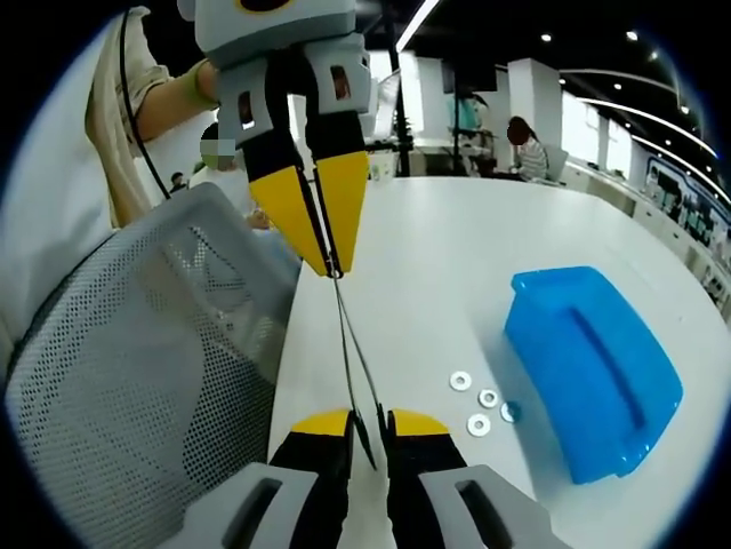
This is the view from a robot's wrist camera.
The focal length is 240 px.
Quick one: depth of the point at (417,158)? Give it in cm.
247.7 cm.
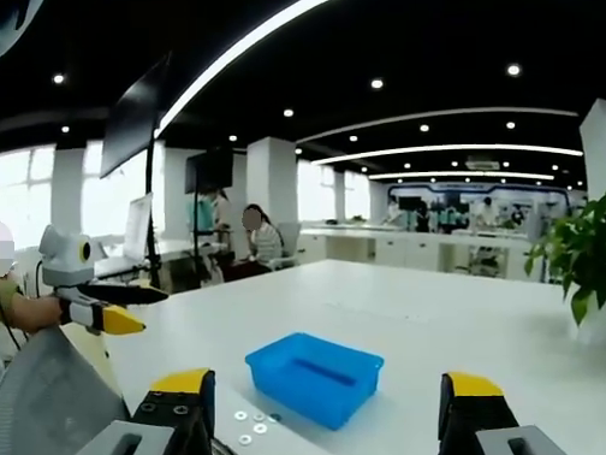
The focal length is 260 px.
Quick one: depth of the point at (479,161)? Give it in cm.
421.1 cm.
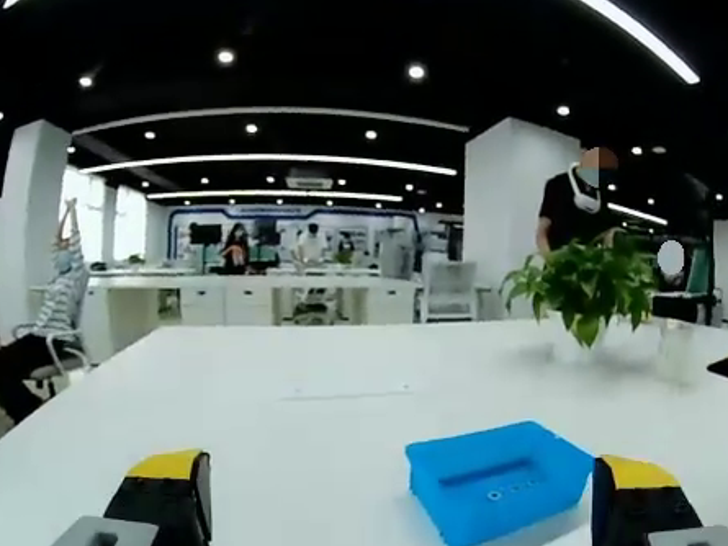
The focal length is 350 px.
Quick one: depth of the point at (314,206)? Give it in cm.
535.7 cm.
